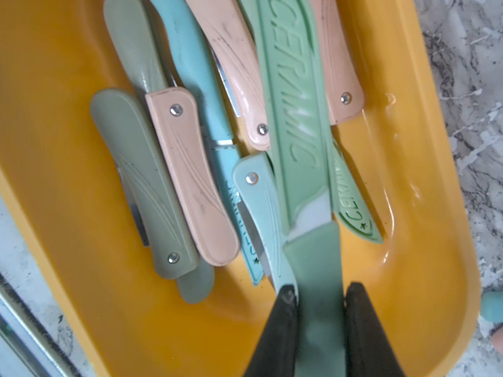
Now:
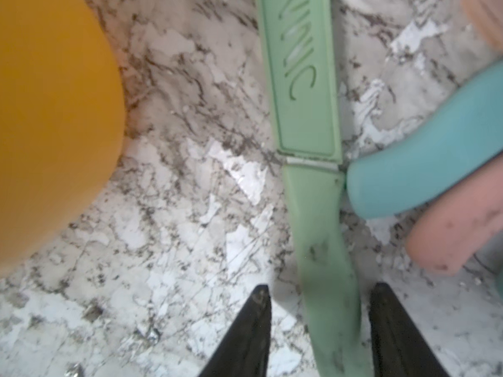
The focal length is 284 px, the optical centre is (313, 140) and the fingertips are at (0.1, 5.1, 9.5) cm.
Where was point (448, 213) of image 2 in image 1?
out of view
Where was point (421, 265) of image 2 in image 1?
[498, 350]
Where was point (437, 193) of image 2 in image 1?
out of view
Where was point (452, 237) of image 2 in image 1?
out of view
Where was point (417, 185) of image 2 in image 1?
out of view
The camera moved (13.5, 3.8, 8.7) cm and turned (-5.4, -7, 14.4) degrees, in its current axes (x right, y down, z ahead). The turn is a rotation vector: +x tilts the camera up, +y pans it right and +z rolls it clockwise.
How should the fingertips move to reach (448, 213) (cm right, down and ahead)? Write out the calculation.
Same point in image 1: out of view, so can't triangulate
Estimated depth ≈ 7.7 cm
Right of the camera ≈ 3.7 cm
Down from the camera ≈ 1.8 cm
From the fingertips = (right, down, depth) - fingertips = (3.7, 1.8, 7.7) - (0.1, 5.1, 9.5) = (3.6, -3.3, -1.8) cm
Between the fingers? no
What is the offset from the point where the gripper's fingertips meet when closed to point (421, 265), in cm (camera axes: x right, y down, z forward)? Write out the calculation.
Same point in image 1: (498, 350)
Lens distortion: small
With the camera's turn undone = (498, 350) rotated by (5.4, 7, -14.4) degrees = (586, 272)
Parallax in x = 586 - 421 = 165 px
Pixels from centre = 586 - 313 = 273 px
Depth = (focal length · move right - pixels from centre · move ahead) / parallax = (284 · 13.5 - 273 · 8.7) / 165 = (3834 - 2375.1) / 165 = 1458.9 / 165 = 8.8 cm
Right of the camera ≈ 3.3 cm
Down from the camera ≈ 3.6 cm
From the fingertips = (right, down, depth) - fingertips = (3.3, 3.6, 8.8) - (0.1, 5.1, 9.5) = (3.2, -1.5, -0.7) cm
Between the fingers? maybe
